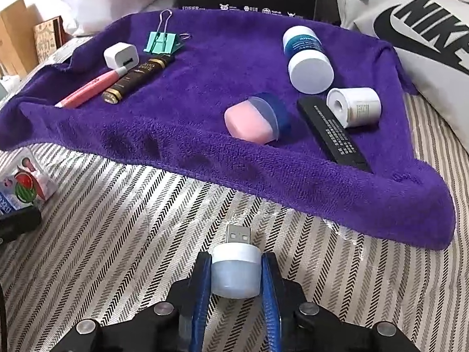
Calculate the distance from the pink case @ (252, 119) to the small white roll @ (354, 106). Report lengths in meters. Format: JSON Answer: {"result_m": 0.070}
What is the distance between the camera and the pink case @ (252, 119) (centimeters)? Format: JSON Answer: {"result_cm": 15.2}
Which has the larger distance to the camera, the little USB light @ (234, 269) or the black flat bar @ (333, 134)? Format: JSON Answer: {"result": "black flat bar"}
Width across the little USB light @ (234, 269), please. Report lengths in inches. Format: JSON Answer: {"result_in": 0.8}
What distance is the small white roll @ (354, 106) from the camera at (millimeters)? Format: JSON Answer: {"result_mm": 151}
